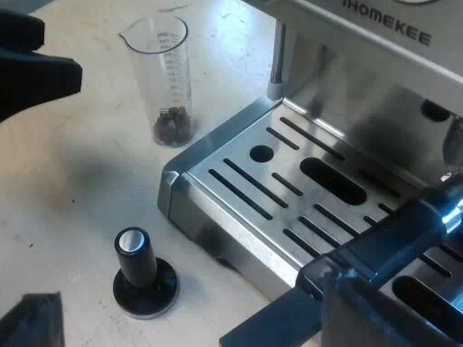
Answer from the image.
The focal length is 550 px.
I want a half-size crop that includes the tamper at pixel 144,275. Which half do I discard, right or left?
Right.
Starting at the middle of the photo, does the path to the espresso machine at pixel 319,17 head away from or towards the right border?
Towards.
